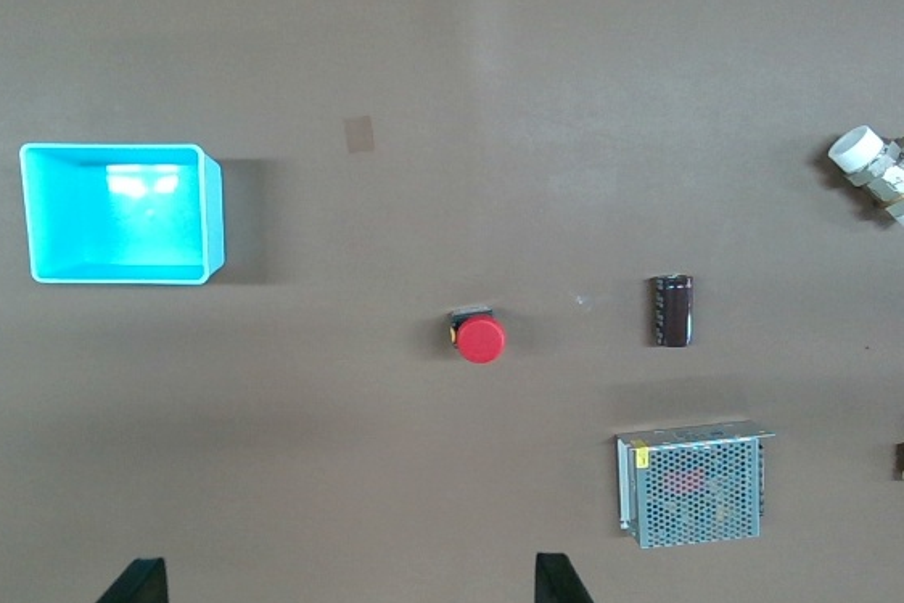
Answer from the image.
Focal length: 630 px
The alignment correction needed for the red cap located at x=480, y=335 in the end effector's frame is 3 inches right and 1 inch up.
Measured along the approach axis, the fingertips are short of the red cap located at x=480, y=335 by 13 inches.
